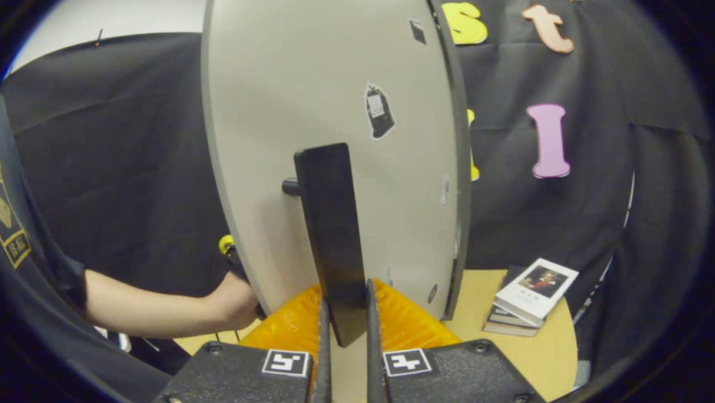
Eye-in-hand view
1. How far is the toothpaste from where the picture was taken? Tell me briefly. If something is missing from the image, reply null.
null
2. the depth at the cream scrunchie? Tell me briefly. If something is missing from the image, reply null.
null
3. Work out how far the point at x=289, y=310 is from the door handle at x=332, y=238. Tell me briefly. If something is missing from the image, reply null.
It comes to 4.8 cm.
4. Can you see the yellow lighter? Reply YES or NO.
NO
